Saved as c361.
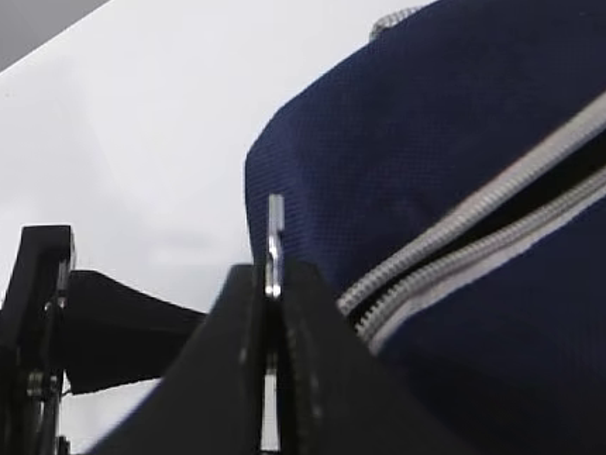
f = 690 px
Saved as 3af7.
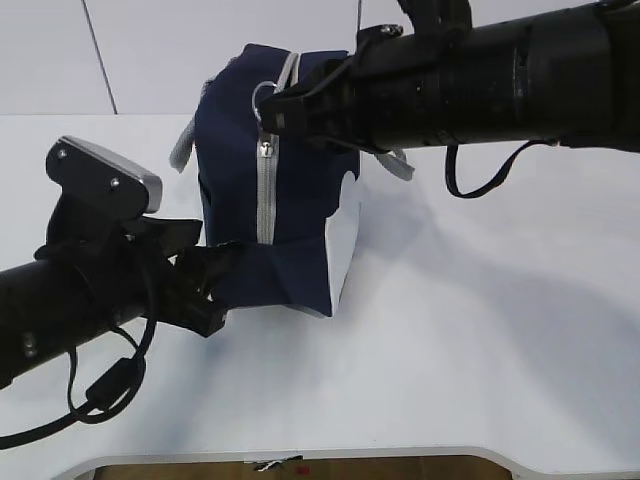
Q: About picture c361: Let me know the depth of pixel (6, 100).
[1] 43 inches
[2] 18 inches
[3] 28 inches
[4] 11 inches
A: [3]
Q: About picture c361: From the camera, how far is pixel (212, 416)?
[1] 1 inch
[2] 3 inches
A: [2]
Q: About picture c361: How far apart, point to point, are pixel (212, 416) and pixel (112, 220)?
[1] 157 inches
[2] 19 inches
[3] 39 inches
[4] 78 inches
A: [2]
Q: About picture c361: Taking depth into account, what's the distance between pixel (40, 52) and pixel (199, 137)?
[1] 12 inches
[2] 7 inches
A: [1]
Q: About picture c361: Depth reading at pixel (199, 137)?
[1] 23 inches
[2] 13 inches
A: [1]
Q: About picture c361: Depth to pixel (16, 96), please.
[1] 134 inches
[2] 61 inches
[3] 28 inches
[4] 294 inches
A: [3]
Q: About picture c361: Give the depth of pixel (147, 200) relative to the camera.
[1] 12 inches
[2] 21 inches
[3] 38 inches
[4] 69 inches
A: [2]
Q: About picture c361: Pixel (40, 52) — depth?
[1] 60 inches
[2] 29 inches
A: [2]
